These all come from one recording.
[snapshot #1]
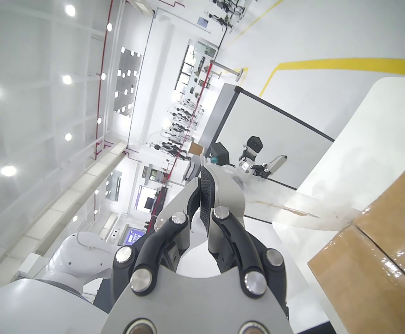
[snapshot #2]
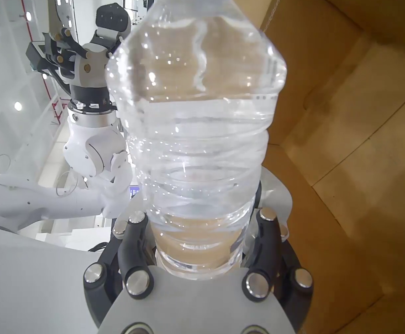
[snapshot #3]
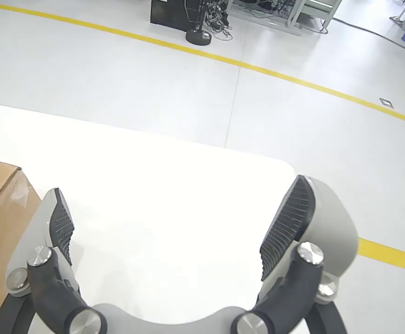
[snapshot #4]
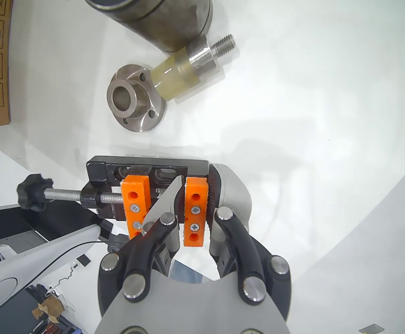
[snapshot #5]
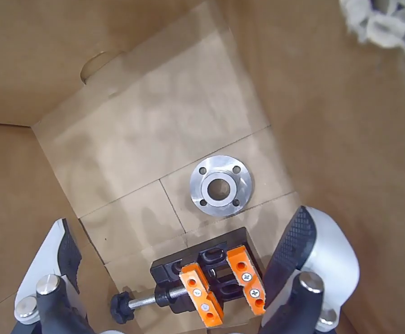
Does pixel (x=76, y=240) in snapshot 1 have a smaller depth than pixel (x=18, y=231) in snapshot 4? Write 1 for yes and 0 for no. 1
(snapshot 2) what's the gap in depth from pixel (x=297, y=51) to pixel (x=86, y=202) 21.8 cm
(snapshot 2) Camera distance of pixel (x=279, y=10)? 18.0 cm
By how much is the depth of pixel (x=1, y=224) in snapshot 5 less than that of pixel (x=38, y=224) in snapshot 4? 35.5 cm
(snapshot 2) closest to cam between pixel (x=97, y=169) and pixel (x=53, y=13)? pixel (x=53, y=13)
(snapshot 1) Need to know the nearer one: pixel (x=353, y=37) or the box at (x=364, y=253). the box at (x=364, y=253)
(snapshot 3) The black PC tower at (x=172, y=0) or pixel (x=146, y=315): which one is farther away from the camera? the black PC tower at (x=172, y=0)
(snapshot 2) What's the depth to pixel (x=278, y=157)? 29.2 cm
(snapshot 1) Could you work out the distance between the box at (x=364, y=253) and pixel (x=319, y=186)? 32.8 cm
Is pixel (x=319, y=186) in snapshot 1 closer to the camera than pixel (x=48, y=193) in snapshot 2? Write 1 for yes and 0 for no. 0
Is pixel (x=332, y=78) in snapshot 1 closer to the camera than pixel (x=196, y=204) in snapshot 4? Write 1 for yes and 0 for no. 0
